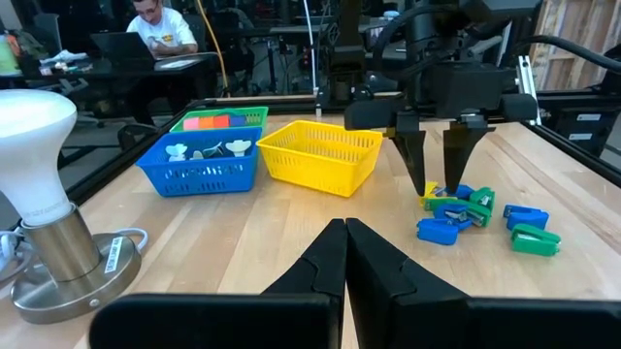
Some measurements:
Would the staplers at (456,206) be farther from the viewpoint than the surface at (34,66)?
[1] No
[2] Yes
1
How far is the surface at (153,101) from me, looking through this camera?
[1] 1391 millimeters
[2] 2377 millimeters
2
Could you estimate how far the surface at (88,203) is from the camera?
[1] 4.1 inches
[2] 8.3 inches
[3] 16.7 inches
3
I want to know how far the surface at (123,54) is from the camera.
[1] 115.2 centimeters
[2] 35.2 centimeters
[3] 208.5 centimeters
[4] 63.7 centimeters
3
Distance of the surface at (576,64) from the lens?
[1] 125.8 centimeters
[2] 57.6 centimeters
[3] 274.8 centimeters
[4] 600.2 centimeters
3
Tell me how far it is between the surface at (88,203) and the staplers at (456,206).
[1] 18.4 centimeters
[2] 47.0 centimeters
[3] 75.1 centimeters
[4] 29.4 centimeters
2
